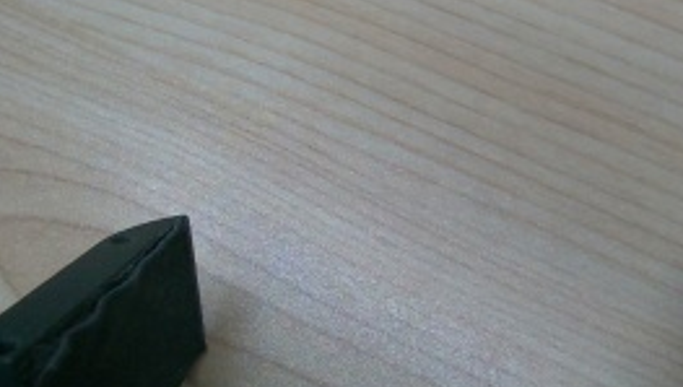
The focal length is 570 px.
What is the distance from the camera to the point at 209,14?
134 millimetres

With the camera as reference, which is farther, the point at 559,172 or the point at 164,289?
the point at 559,172

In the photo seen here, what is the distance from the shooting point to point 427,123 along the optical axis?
11.3 cm

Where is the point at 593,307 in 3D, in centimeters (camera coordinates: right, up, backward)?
(4.3, -2.0, -9.2)

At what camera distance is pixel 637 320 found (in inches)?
3.52

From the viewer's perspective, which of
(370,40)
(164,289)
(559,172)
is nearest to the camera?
(164,289)

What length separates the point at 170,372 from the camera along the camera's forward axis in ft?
0.260

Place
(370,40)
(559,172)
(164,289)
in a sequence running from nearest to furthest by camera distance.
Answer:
1. (164,289)
2. (559,172)
3. (370,40)

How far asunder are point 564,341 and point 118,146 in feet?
0.305

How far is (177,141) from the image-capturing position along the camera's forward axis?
0.119 m

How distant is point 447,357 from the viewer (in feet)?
0.301

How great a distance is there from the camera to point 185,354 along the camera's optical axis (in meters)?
0.087

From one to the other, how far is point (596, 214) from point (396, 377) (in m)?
0.047

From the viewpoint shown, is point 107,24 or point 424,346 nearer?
point 424,346

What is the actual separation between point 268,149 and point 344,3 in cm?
4.1

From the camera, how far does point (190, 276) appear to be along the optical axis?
0.276 ft

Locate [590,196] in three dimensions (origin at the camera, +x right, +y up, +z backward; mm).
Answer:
(47, 0, -101)

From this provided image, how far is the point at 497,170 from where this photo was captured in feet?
0.348

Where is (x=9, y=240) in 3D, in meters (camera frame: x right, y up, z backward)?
(-0.060, -0.009, -0.113)

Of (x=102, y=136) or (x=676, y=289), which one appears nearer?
(x=676, y=289)

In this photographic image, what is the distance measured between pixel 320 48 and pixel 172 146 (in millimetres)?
37

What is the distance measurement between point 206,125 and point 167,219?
0.040 metres
